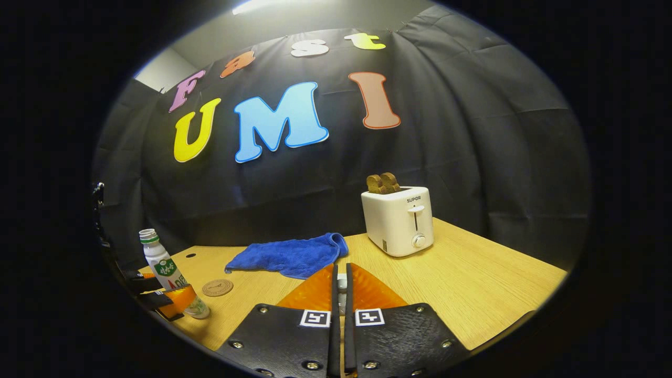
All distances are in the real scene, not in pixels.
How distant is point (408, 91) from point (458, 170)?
1.524 feet

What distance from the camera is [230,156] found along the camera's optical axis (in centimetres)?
55.0

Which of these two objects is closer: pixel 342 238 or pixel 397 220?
pixel 397 220

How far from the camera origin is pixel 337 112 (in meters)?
0.573

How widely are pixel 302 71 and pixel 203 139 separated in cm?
56.1

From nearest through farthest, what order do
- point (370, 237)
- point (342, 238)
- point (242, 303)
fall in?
point (242, 303)
point (342, 238)
point (370, 237)

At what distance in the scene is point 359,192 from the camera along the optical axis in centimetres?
59.0

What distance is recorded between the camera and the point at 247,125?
54.4 cm

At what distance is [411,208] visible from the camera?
0.325 meters

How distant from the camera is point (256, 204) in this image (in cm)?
57.2

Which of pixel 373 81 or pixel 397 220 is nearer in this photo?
pixel 397 220

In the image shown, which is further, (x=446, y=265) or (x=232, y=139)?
(x=232, y=139)

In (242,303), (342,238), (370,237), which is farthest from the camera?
(370,237)

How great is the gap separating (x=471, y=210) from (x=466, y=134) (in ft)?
1.030

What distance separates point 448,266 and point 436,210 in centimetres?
40.3

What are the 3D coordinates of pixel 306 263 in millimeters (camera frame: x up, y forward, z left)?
(-195, 374, 74)

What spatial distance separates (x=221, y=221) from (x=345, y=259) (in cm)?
54.3

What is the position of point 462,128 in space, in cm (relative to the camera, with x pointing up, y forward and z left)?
(27.5, 44.1, -46.6)

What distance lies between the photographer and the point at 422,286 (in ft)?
0.702

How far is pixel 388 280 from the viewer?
266 mm

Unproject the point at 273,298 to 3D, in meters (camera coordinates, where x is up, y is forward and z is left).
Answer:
(-0.230, 0.246, 0.122)

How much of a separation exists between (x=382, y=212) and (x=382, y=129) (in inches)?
16.31

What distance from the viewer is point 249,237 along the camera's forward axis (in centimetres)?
58.6
